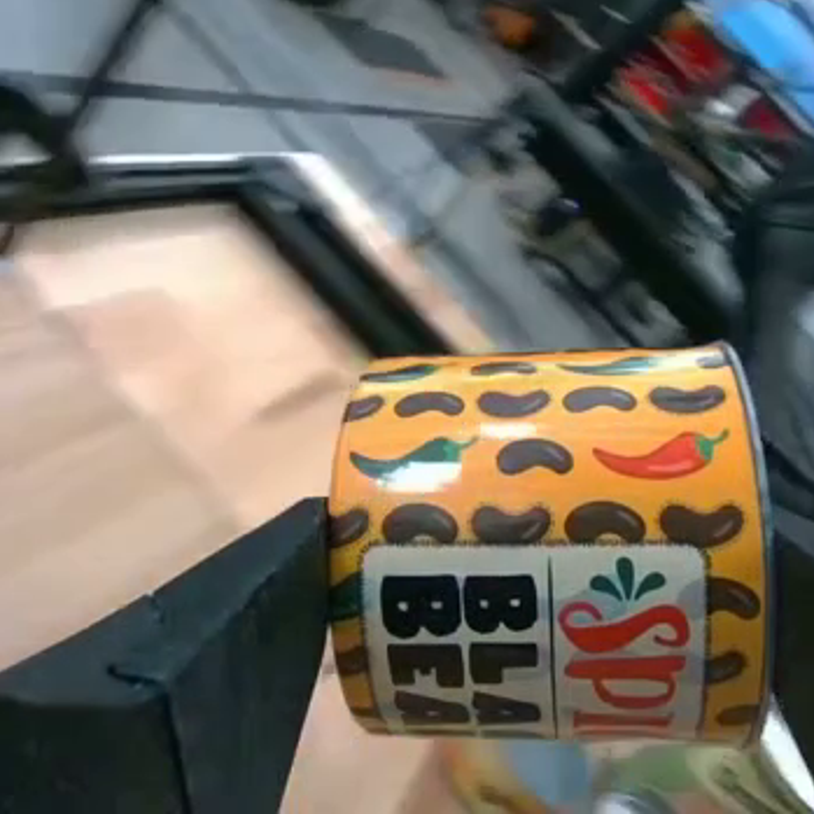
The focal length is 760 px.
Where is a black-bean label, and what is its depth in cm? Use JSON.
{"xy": [558, 546], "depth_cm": 9.1}
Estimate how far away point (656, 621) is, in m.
0.090
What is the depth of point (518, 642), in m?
0.092
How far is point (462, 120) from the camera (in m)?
4.235
